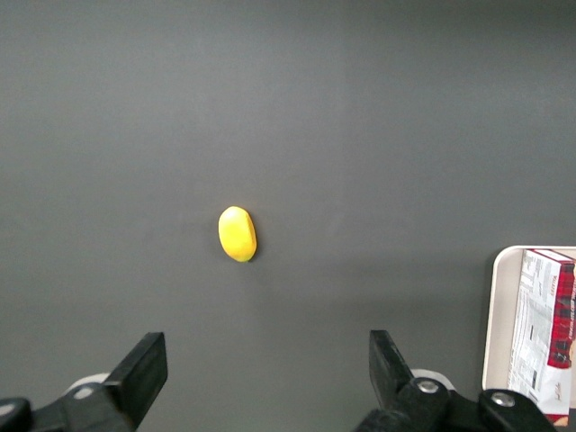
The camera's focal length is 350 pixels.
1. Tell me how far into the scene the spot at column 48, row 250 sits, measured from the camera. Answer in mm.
568 millimetres.
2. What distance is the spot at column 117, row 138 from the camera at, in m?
0.536 metres.
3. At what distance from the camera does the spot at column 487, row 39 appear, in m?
0.495 metres.
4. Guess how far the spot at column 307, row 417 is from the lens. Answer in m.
0.596 metres.
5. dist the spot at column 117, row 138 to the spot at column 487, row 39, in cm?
56.5 centimetres.
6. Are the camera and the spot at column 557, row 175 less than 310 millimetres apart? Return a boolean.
False
